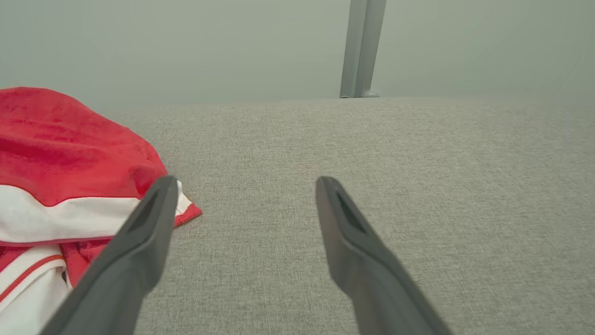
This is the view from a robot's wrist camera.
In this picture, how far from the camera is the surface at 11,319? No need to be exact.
About 15 cm

